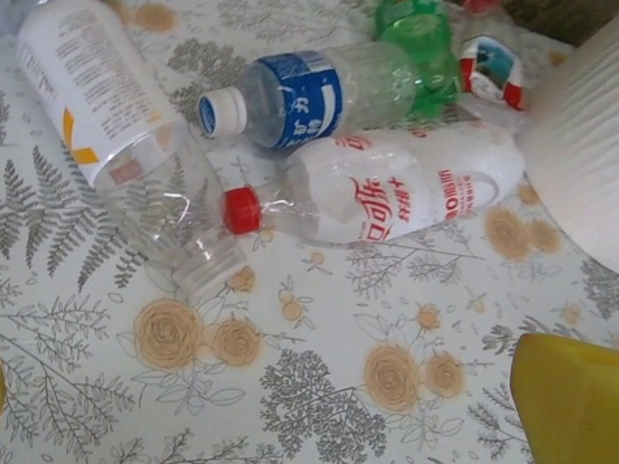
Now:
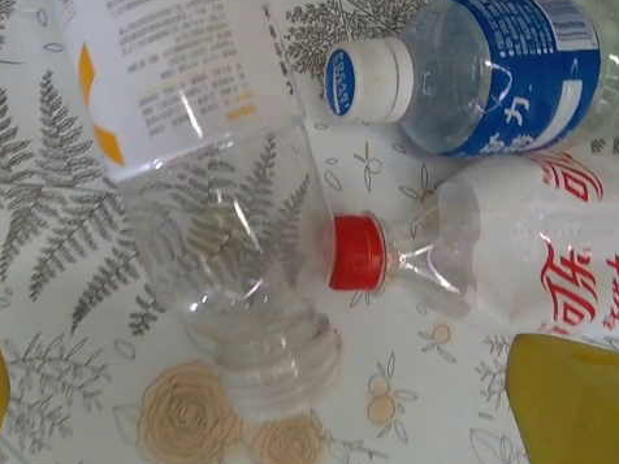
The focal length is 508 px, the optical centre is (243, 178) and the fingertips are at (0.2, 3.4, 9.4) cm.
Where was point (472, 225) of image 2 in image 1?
[304, 175]
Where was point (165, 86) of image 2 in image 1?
[113, 113]
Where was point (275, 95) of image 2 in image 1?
[168, 111]
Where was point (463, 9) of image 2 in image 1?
[261, 64]
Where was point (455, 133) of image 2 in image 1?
[278, 130]
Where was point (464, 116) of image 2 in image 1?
[280, 119]
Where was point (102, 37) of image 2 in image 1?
[75, 100]
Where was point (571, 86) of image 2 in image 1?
[326, 88]
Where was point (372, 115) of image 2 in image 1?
[228, 127]
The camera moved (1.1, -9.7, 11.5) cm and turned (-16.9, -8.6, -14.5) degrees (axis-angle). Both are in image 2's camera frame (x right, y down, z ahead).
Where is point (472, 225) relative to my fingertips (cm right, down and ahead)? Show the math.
Same point in image 1: (304, 175)
Lens distortion: small
With the camera's turn undone = (304, 175) rotated by (16.9, 8.6, 14.5) degrees = (406, 46)
Parallax in y = 46 − 225 = -179 px
Pixels from centre = 46 − 178 = -132 px
Depth = (focal length × move down − pixels from centre × move ahead) ÷ parallax = (508 × (-9.7) − (-132) × 11.5) ÷ (-179) = (-4927.6 − (-1518)) ÷ (-179) = -3409.6 ÷ (-179) = 19.0 cm
Right of the camera = (x − centre x) × depth ÷ focal length = (472 − 243) × 19.0 ÷ 508 = 8.6 cm
Down from the camera = (y − centre y) × depth ÷ focal length = (225 − 178) × 19.0 ÷ 508 = 1.8 cm
Offset = (right, down, depth) − fingertips = (8.6, 1.8, 19.0) − (0.2, 3.4, 9.4) = (8.4, -1.6, 9.6) cm
Between the fingers? no
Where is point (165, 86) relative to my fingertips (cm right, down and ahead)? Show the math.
Same point in image 1: (113, 113)
Lens distortion: small
With the camera's turn undone = (113, 113) rotated by (16.9, 8.6, 14.5) degrees = (225, -69)
Parallax in y = -69 − 86 = -155 px
Pixels from centre = -69 − 178 = -247 px
Depth = (focal length × move down − pixels from centre × move ahead) ÷ parallax = (508 × (-9.7) − (-247) × 11.5) ÷ (-155) = (-4927.6 − (-2840.5)) ÷ (-155) = -2087.1 ÷ (-155) = 13.5 cm
Right of the camera = (x − centre x) × depth ÷ focal length = (165 − 243) × 13.5 ÷ 508 = -2.1 cm
Down from the camera = (y − centre y) × depth ÷ focal length = (86 − 178) × 13.5 ÷ 508 = -2.4 cm
Offset = (right, down, depth) − fingertips = (-2.1, -2.4, 13.5) − (0.2, 3.4, 9.4) = (-2.3, -5.8, 4.1) cm
Between the fingers? no
